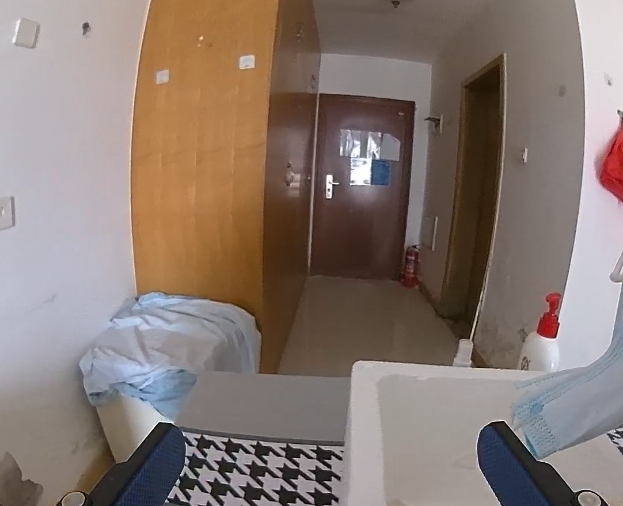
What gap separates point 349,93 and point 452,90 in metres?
1.171

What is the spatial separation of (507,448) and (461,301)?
2964 millimetres

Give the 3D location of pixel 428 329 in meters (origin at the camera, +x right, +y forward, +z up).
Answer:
(0.921, 2.628, -0.583)

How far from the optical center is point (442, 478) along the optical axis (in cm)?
25.3

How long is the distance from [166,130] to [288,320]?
4.874 feet

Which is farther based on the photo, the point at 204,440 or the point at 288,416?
the point at 288,416

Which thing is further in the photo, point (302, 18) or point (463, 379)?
point (302, 18)

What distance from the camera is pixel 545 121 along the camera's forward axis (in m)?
1.390

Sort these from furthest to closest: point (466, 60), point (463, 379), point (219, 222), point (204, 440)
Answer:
point (466, 60)
point (219, 222)
point (204, 440)
point (463, 379)

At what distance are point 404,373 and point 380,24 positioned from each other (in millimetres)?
3294

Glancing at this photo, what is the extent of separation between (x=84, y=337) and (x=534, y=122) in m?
2.238

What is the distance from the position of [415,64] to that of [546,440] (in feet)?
13.712

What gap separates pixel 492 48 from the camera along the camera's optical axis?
1.939 meters

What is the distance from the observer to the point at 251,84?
1264mm

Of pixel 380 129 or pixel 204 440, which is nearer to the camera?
pixel 204 440

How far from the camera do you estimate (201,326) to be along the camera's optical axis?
1.224m

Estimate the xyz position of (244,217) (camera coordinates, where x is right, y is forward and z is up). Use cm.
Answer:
(-26.1, 137.1, 14.4)

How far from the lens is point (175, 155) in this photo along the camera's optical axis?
133.4 cm

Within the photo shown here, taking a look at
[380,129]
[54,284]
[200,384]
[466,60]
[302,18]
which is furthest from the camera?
[380,129]

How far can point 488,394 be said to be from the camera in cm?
23.6

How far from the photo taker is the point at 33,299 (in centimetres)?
81.2

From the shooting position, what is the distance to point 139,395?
0.953 metres

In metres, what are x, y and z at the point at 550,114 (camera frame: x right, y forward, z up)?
(1.116, 1.344, 0.735)
